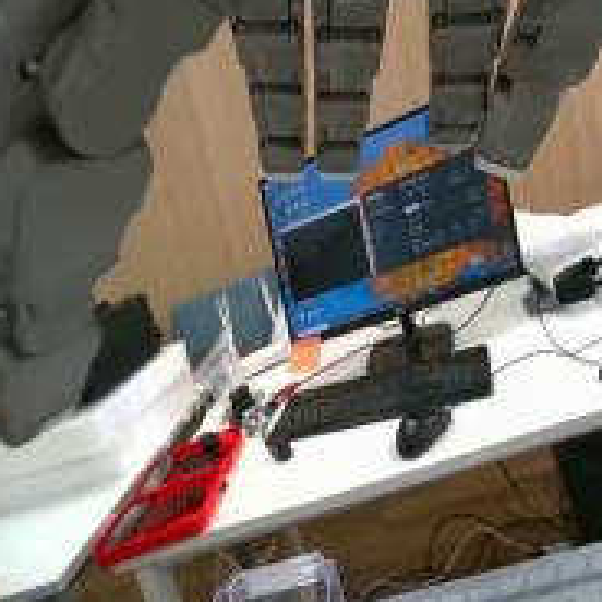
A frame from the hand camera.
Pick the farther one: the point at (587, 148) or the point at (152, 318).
The point at (587, 148), it's more distant.
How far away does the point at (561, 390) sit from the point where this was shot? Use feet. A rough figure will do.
It's 2 ft away.
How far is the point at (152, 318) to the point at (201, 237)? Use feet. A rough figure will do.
Close to 5 ft.
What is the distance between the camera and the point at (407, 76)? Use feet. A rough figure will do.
Roughly 8 ft.
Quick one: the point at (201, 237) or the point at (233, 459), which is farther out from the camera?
I'd go with the point at (201, 237).
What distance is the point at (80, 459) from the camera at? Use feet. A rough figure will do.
The point at (80, 459) sits about 4 ft away.
